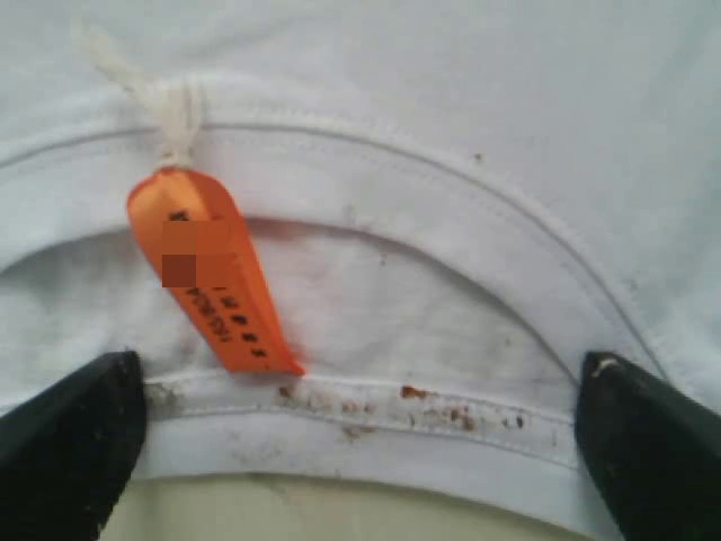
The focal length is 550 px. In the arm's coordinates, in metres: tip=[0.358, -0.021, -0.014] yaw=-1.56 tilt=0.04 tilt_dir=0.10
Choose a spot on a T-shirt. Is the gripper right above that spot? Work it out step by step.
T-shirt: at (474, 183)
Going straight down, the gripper lands at: (366, 387)
Gap right in the image ≈ 0.020 m
Gap up in the image ≈ 0.045 m
Image right, in the arm's axes = (cos(yaw), sin(yaw)) = (cos(-1.56), sin(-1.56)) = (0.011, -1.000)
Image up, in the arm's axes = (-sin(yaw), cos(yaw)) = (1.000, 0.011)
Move = gap right * image right + gap up * image up = 0.020 * (0.011, -1.000) + 0.045 * (1.000, 0.011) = (0.045, -0.020) m
Target = tip + move = (0.358, -0.021) + (0.045, -0.020) = (0.403, -0.041) m
Distance to move = sqrt(0.045^2 + (-0.020)^2) = 0.049 m
Lined up (within 0.02 m)? 0.049 >= 0.02, so no
